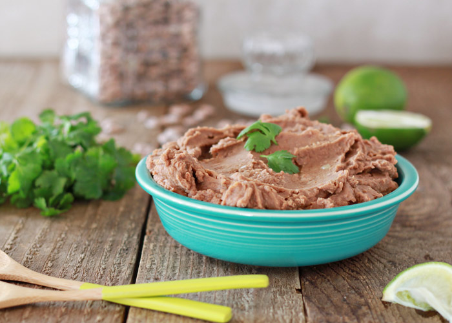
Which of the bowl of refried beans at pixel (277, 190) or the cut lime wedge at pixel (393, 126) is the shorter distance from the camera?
bowl of refried beans
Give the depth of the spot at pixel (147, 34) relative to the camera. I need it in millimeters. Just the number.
746
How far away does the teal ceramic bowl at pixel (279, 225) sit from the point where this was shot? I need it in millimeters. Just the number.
443
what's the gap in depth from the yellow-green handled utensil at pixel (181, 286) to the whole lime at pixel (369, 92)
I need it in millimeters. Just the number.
285
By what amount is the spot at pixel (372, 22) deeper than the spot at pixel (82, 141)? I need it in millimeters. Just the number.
463
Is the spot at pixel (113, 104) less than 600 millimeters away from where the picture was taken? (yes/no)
No
